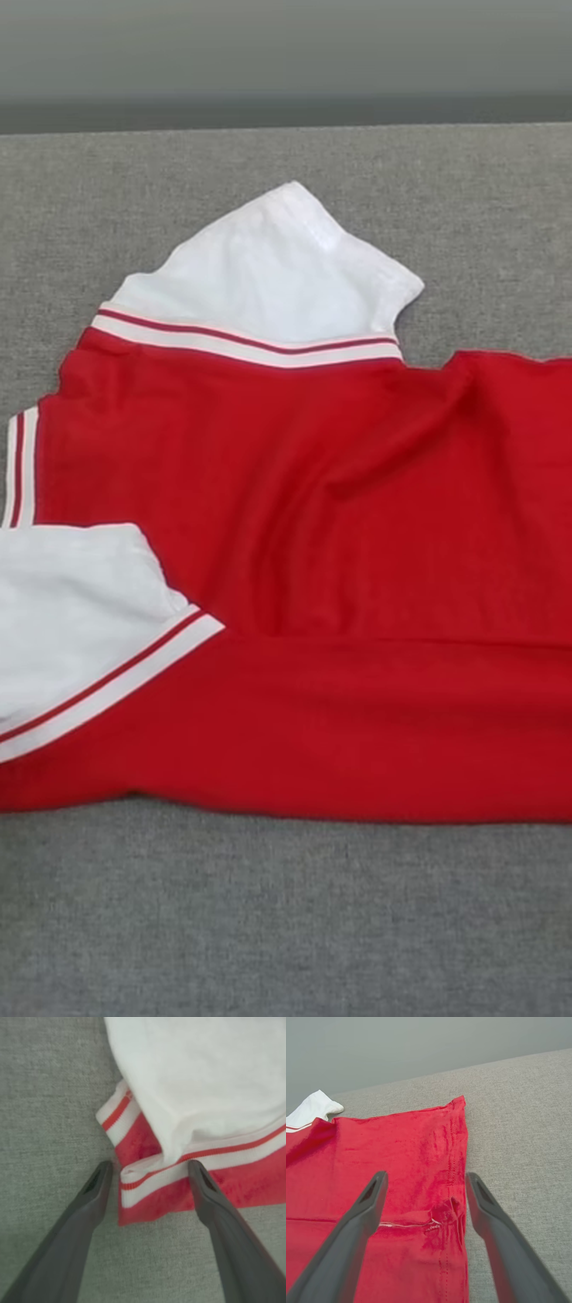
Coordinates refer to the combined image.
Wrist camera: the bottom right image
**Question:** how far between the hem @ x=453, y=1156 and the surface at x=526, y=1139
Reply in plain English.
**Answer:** About 8.3 centimeters.

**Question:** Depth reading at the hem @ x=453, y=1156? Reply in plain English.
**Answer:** It's roughly 19.3 centimeters from the lens.

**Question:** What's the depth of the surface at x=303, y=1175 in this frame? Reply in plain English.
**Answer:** Somewhere near 23.8 centimeters.

